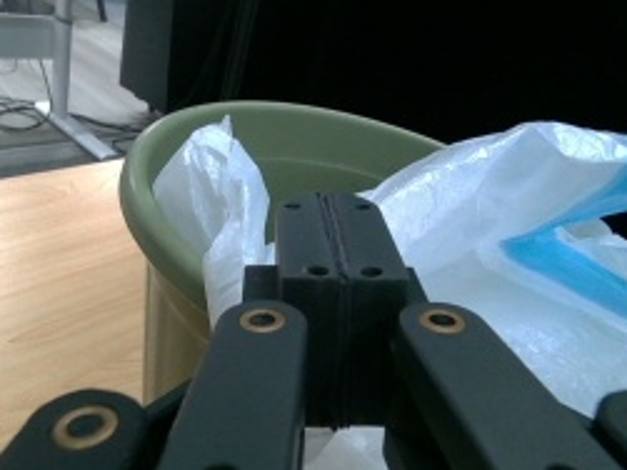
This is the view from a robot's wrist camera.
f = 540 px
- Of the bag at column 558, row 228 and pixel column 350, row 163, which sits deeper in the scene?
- Probably pixel column 350, row 163.
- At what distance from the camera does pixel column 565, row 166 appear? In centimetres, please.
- 14.6 centimetres.
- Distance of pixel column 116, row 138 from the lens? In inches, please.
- It's about 81.4 inches away.
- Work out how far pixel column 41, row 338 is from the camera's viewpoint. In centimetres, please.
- Approximately 36.4 centimetres.
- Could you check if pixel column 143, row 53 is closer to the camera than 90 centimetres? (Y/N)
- N
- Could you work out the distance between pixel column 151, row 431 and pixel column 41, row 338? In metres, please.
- Just about 0.351 metres.
